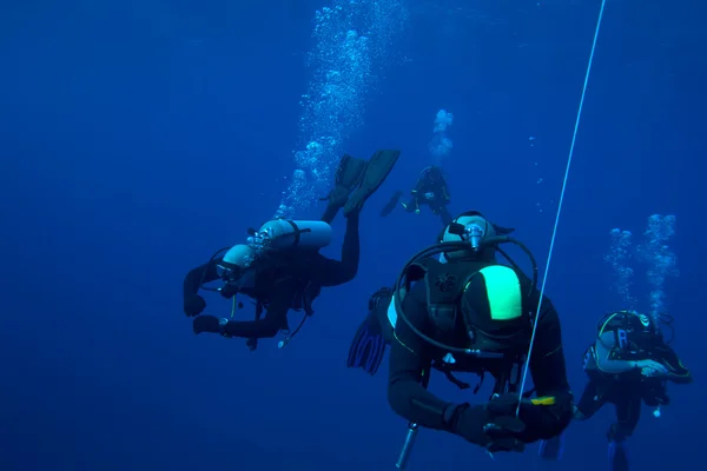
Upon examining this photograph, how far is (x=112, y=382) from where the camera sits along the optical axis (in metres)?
20.7

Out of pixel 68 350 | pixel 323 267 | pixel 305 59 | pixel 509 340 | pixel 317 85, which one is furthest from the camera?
pixel 317 85

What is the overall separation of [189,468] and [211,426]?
272 cm

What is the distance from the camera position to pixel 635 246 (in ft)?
203

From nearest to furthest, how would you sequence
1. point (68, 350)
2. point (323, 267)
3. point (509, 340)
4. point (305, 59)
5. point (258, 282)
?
point (509, 340), point (258, 282), point (323, 267), point (68, 350), point (305, 59)

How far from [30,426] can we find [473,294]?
20993mm

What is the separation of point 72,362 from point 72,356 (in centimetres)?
43

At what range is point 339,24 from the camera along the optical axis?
3161 centimetres

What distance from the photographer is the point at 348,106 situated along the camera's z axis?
47.2m

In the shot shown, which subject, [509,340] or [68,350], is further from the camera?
[68,350]

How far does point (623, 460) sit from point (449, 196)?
23.5 feet

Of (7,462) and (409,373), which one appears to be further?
(7,462)

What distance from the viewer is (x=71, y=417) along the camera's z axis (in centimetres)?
1798

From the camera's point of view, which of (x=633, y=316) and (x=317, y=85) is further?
(x=317, y=85)

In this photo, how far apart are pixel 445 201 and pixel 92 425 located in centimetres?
1656

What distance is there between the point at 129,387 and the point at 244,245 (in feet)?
64.2

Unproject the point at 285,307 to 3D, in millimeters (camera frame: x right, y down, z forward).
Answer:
(-781, 835, 5113)

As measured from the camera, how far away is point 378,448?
58.4ft

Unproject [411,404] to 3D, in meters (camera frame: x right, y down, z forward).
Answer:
(0.29, 0.85, 2.24)

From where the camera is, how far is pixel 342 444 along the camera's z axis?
1820cm

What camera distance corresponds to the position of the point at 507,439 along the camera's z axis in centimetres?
184

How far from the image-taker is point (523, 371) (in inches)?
90.4

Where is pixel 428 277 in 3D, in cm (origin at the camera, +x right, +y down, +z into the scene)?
(41, 23, 244)
